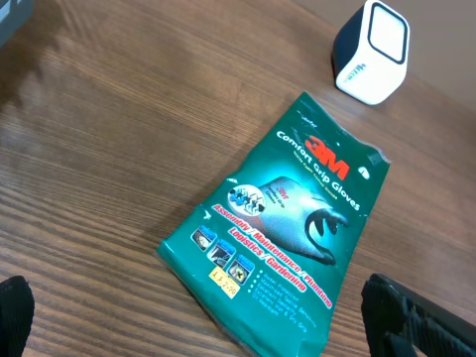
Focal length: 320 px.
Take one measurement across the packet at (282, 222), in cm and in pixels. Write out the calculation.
Physical size ≈ 12.8 cm
Endpoints: (232, 174), (343, 279)
Size in pixels = sqrt((343 - 232)^2 + (279 - 174)^2) = 153 px
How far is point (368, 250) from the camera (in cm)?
33.3
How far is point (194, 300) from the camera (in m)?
0.23
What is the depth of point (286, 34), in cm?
49.2
